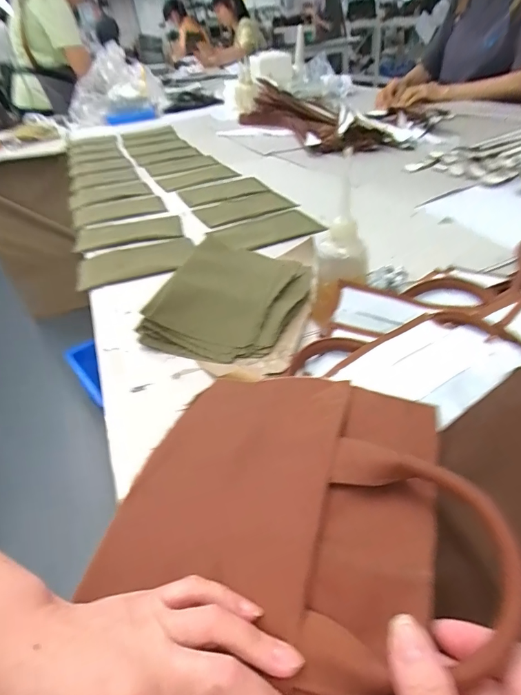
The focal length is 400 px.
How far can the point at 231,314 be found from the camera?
458mm

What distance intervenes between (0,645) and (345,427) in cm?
23.4

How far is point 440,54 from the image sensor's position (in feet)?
4.402

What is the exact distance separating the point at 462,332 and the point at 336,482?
0.664ft

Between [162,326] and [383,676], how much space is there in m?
0.365

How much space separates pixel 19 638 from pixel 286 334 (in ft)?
1.110

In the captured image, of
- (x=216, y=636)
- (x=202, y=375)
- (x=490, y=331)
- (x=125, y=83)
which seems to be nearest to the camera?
(x=216, y=636)

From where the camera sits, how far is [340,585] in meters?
0.232

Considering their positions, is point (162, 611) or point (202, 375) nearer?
point (162, 611)

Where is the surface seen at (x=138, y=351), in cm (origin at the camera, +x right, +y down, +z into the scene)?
(-14.3, 0.4, 46.9)

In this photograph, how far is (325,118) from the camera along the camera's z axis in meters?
1.342

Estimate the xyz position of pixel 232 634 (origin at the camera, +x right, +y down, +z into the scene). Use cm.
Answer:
(-1.5, 15.4, 21.4)

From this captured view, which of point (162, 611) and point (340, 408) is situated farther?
point (340, 408)

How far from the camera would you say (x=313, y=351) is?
395 mm

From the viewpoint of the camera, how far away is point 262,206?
2.702 ft

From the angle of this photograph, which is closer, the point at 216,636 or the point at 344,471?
the point at 216,636

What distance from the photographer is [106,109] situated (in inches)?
76.91

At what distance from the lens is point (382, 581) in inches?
8.98

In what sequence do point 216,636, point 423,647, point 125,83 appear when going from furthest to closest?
point 125,83 → point 216,636 → point 423,647

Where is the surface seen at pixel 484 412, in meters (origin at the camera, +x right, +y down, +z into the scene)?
(0.169, 0.049, 0.302)

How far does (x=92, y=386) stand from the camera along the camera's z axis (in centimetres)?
131.3

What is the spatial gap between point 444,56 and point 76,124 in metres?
1.776

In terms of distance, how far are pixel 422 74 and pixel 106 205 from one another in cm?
122.2
